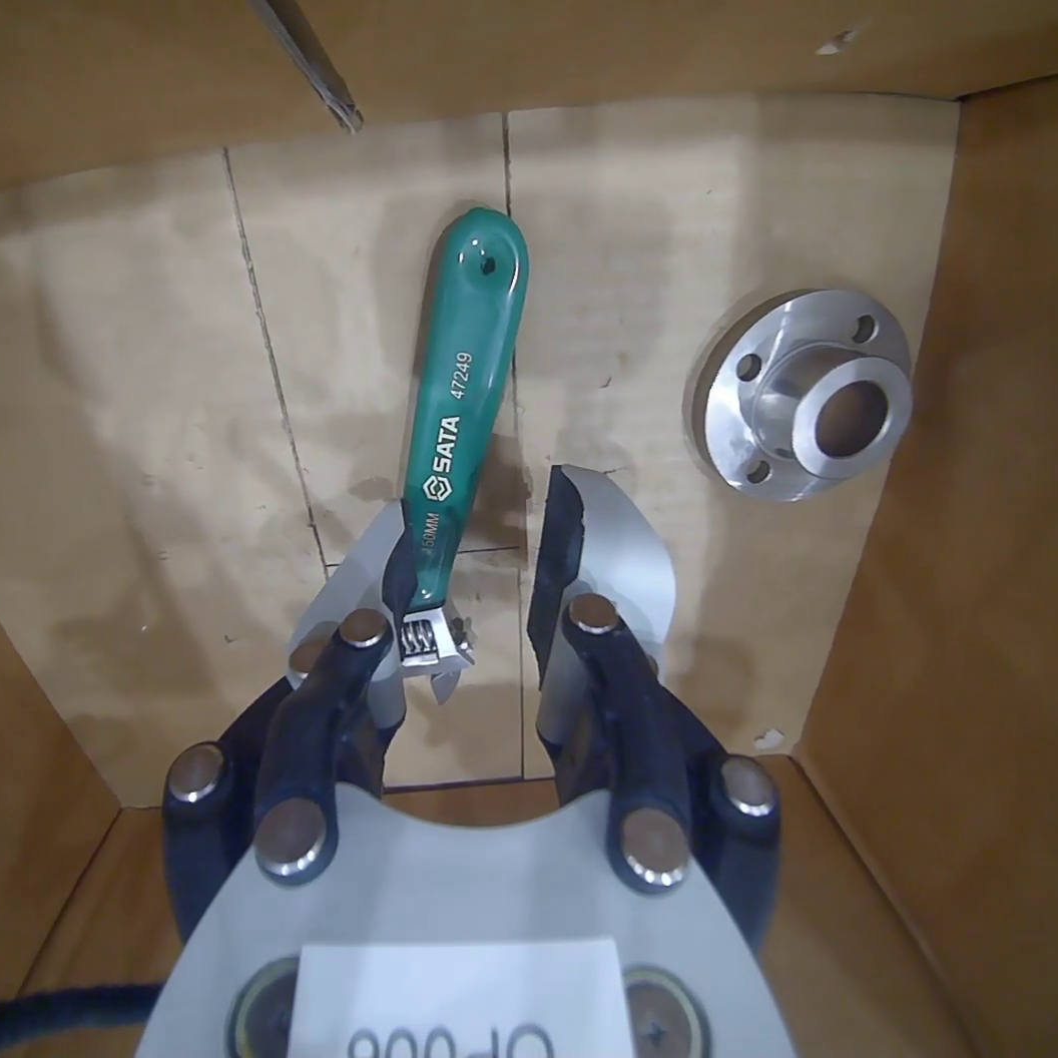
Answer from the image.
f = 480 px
What distance separates the round metal flange at pixel [807, 398] from the camera?
(a) 10 cm (b) 7 cm
a
Depth of the green-handled adjustable wrench from the viewer?
(a) 11 cm (b) 22 cm (c) 15 cm (d) 32 cm
a
open gripper how much for the round metal flange at pixel [807, 398]?
(a) 3 cm (b) 6 cm
b
